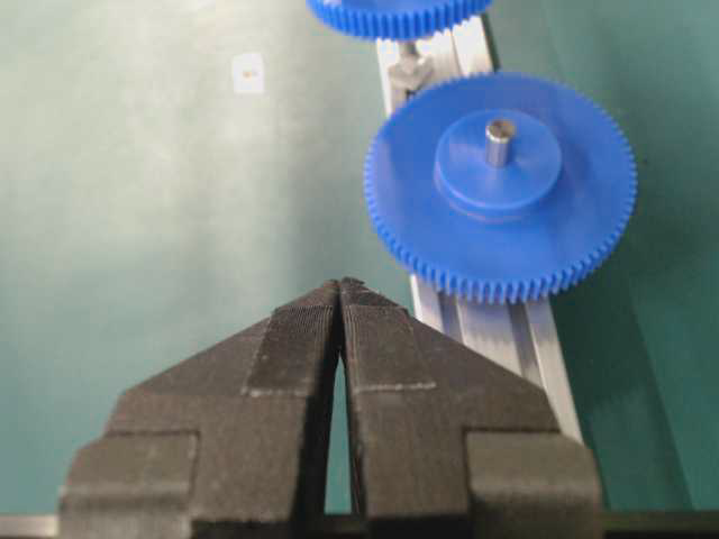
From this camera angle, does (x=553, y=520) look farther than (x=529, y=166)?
No

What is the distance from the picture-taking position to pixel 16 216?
403mm

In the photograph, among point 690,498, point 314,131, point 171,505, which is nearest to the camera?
point 171,505

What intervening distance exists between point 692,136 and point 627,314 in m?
0.111

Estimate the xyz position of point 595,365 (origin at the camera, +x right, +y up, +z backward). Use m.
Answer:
(0.108, -0.038, -0.327)

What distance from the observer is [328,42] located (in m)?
0.437

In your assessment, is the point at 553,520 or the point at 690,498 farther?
the point at 690,498

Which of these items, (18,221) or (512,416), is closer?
(512,416)

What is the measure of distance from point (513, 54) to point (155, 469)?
387mm

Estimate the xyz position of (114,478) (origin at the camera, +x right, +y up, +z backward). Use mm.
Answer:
(-25, -20, -75)

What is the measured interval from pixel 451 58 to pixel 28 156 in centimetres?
24.8

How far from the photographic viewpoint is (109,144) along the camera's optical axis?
41.9 cm

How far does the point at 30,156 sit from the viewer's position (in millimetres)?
422

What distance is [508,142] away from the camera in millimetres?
296

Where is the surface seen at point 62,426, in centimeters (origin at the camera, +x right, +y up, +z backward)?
(-13.7, -6.8, -34.2)

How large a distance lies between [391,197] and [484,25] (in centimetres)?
16.8

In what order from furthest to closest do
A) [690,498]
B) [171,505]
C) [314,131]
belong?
[314,131] → [690,498] → [171,505]

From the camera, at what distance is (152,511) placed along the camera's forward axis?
0.238 ft

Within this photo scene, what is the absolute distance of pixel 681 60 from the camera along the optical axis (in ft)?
1.317

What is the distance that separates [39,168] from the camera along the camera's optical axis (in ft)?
1.367

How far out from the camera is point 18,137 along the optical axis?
429mm

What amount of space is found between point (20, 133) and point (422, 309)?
0.268 meters

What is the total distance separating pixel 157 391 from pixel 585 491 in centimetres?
5.0
